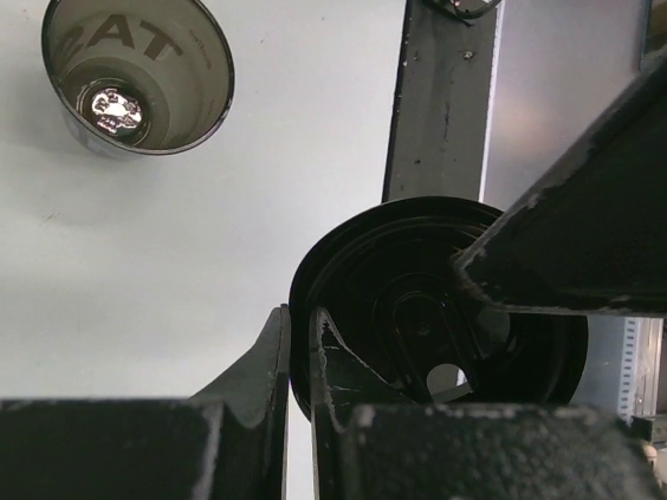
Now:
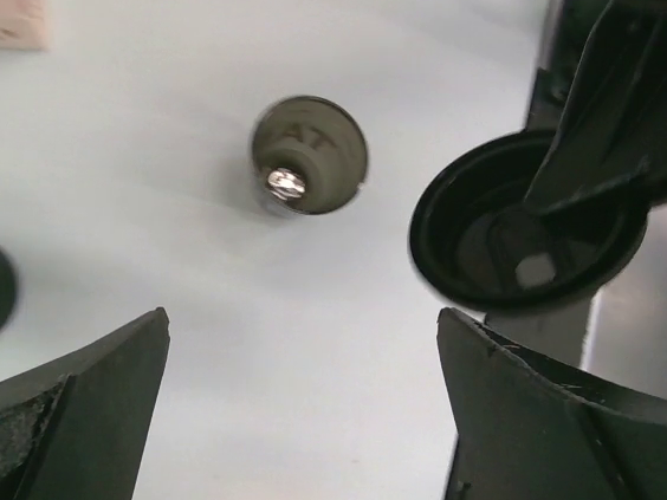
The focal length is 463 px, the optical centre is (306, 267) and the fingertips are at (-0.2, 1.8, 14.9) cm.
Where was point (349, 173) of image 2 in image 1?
[208, 90]
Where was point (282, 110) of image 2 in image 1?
out of view
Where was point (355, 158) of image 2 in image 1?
[214, 68]
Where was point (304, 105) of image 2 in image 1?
out of view
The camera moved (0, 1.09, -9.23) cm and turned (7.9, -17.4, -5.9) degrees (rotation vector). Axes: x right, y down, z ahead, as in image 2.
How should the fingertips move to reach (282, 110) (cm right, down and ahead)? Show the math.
Same point in image 1: out of view, so can't triangulate
Depth ≈ 34.4 cm
Right of the camera = (x - centre x) · depth / focal length = (282 - 306) · 34.4 / 463 = -1.8 cm
Down from the camera = (y - centre y) · depth / focal length = (110 - 267) · 34.4 / 463 = -11.7 cm
From the fingertips = (right, down, depth) - fingertips = (-1.8, -11.7, 34.4) - (-0.2, 1.8, 14.9) = (-1.6, -13.5, 19.5) cm
Is that point where the fingertips would close? no
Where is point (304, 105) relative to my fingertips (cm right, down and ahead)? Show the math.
Same point in image 1: out of view, so can't triangulate
Depth ≈ 34.6 cm
Right of the camera = (x - centre x) · depth / focal length = (304 - 306) · 34.6 / 463 = -0.1 cm
Down from the camera = (y - centre y) · depth / focal length = (105 - 267) · 34.6 / 463 = -12.1 cm
From the fingertips = (right, down, depth) - fingertips = (-0.1, -12.1, 34.6) - (-0.2, 1.8, 14.9) = (0.1, -13.9, 19.7) cm
Is that point where the fingertips would close? no
